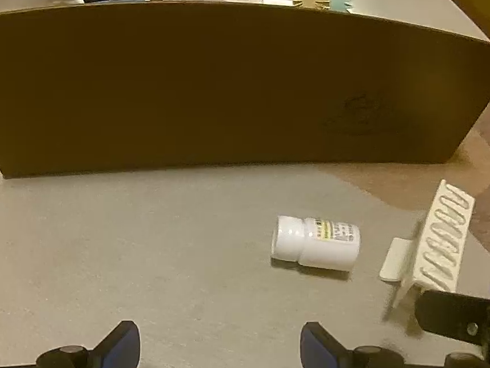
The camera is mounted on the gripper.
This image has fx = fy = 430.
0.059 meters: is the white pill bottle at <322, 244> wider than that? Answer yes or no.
no

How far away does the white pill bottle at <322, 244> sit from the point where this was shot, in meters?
0.230 meters

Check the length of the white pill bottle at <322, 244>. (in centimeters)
4.9 centimeters

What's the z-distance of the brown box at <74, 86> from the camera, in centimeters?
20.5 centimeters

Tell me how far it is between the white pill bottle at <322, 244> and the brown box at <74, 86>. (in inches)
6.2 inches

